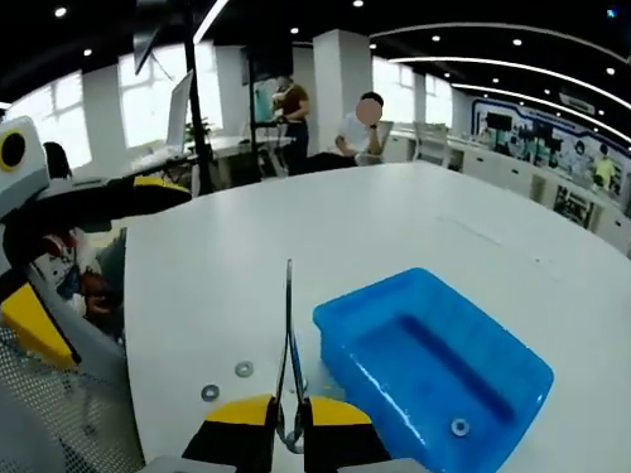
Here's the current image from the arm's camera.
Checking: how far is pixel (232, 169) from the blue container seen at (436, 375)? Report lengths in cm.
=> About 277.6 cm, straight-line.
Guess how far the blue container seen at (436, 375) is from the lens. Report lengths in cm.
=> Maybe 18.3 cm.
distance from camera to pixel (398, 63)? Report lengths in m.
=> Around 4.892 m.
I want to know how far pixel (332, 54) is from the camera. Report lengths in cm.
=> I'd say 342.1 cm.
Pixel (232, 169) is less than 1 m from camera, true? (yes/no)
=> no
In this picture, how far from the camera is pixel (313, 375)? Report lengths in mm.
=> Estimated at 191 mm.
